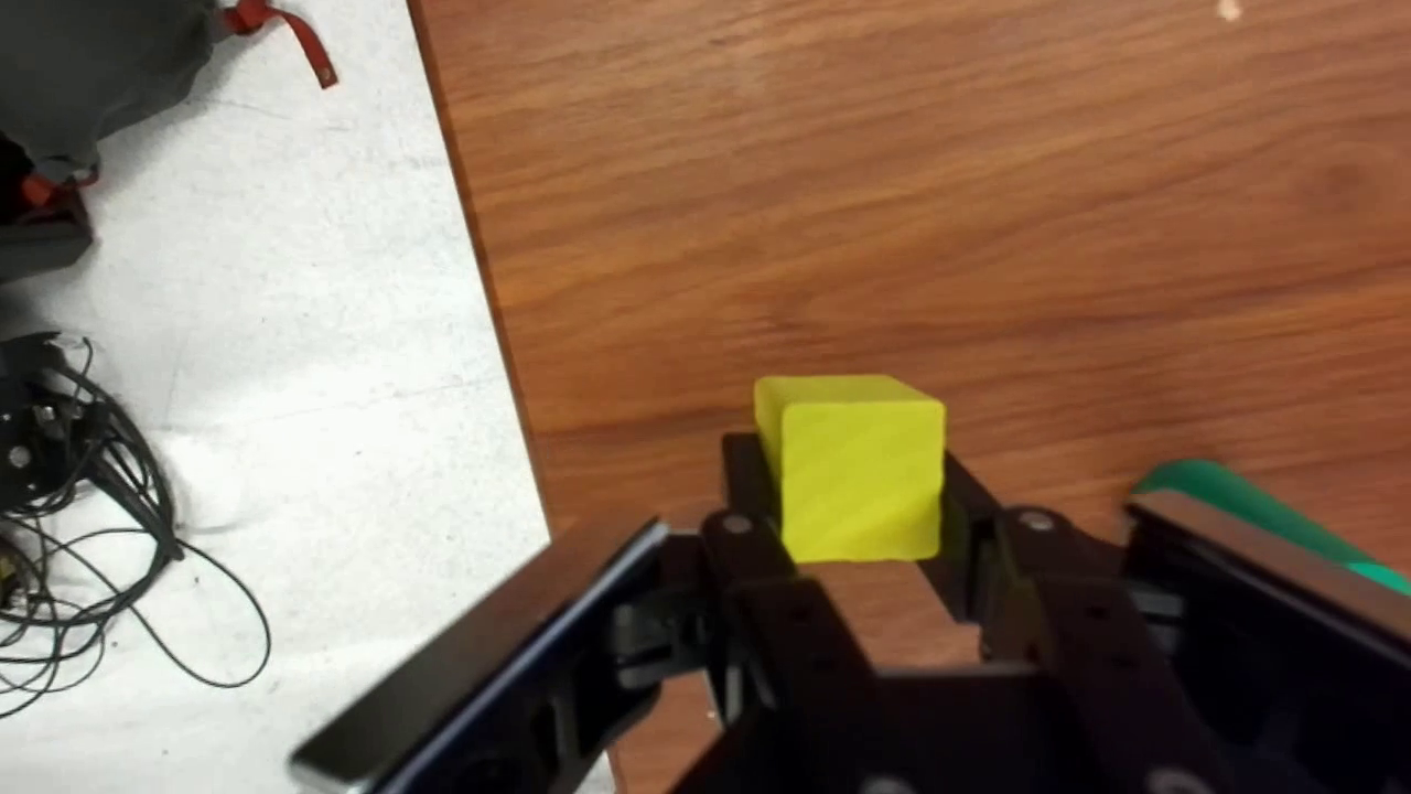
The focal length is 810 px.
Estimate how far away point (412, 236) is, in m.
0.923
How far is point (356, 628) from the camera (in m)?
1.056
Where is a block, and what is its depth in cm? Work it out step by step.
Location: (850, 426)
Endpoints: (771, 469), (942, 466)
Apparent span = sqrt((942 - 771)^2 + (469 - 466)^2) = 171 px
Physical span ≈ 3.0 cm
Distance from the camera = focal length * physical span / apparent span = 810 * 3.0 / 171 = 14.2 cm
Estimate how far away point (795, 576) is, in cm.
11.1
